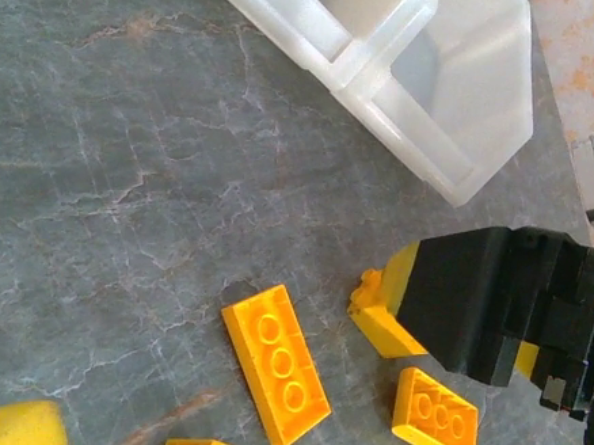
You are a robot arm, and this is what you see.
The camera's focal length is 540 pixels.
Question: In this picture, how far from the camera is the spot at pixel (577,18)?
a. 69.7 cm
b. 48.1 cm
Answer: a. 69.7 cm

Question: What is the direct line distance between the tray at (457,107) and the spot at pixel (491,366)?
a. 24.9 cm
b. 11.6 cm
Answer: a. 24.9 cm

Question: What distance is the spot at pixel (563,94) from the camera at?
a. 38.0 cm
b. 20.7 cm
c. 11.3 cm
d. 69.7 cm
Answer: d. 69.7 cm

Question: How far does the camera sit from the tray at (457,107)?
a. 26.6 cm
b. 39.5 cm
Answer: b. 39.5 cm

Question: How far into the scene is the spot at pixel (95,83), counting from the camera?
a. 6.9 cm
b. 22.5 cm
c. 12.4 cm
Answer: b. 22.5 cm

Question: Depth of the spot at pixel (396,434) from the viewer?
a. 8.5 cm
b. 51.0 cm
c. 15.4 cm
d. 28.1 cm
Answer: d. 28.1 cm

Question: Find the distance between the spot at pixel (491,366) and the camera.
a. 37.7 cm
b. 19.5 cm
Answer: b. 19.5 cm

